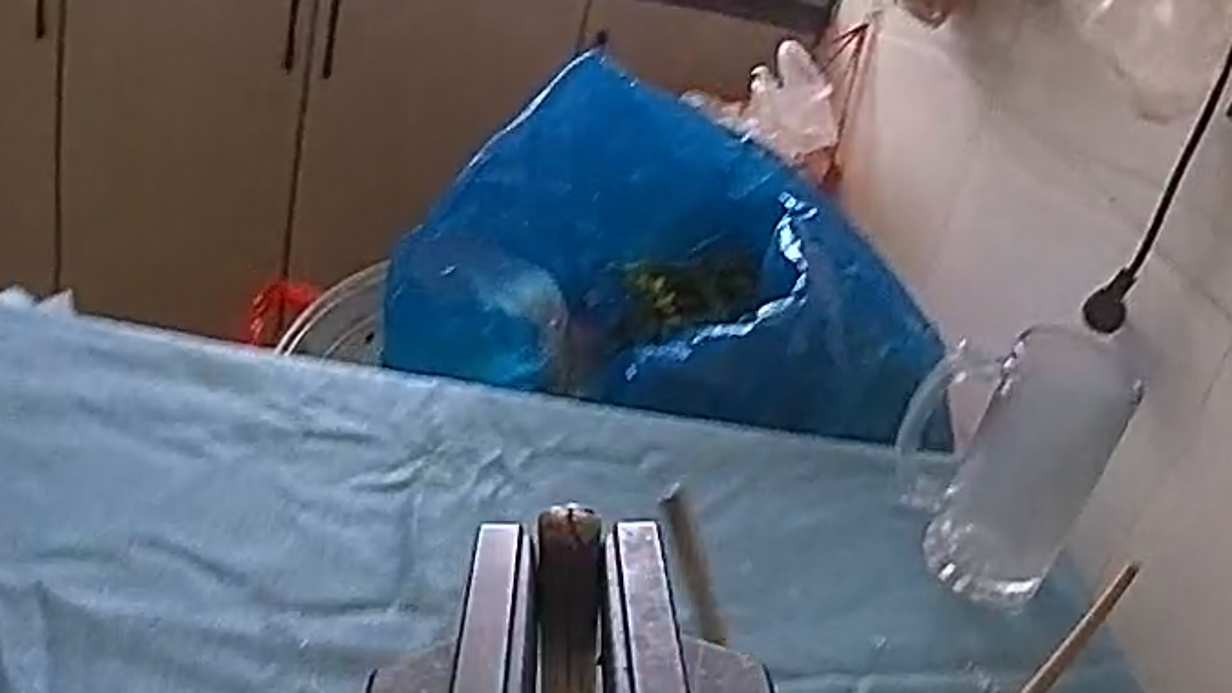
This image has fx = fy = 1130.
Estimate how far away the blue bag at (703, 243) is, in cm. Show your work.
True size: about 38.9 cm
Edges: (439, 201), (894, 274)
Apparent size = sqrt((894 - 439)^2 + (274 - 201)^2) = 461 px
Distance from the camera = focal length * true size / apparent size = 1130 * 38.9 / 461 = 95.4 cm
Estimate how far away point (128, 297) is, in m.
1.68
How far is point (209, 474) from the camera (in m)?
0.57
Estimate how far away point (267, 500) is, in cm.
56.5
